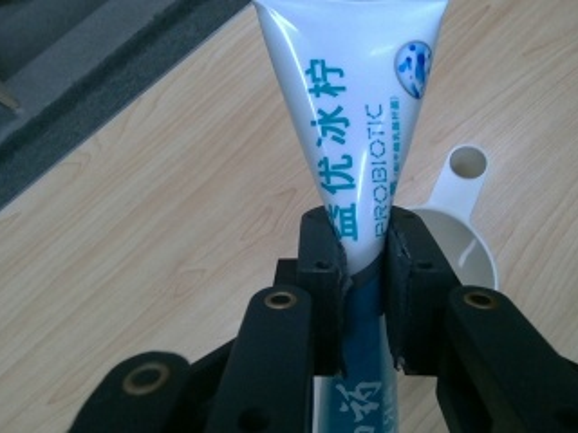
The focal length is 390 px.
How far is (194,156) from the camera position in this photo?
363 millimetres

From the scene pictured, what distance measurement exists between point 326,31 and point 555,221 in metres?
0.275

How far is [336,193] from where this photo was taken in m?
0.085

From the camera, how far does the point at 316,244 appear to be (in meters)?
0.086

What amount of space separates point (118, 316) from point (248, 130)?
7.53 inches

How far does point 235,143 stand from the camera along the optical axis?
357 millimetres

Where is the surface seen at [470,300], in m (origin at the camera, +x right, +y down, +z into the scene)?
(0.034, 0.016, 0.071)

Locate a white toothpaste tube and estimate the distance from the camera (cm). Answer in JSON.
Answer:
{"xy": [360, 109], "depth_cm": 7.9}

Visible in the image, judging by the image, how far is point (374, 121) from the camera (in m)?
0.079

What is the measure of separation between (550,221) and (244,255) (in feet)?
0.766

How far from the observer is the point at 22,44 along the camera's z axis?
142.1 centimetres

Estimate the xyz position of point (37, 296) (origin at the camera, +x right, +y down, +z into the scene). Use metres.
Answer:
(-0.216, 0.069, 0.352)

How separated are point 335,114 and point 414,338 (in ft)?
0.160

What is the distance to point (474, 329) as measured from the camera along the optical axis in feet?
0.203

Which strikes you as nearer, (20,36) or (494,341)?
(494,341)

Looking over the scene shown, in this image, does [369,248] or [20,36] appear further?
[20,36]

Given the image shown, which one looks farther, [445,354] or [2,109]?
[2,109]

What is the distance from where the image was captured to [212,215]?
13.34 inches
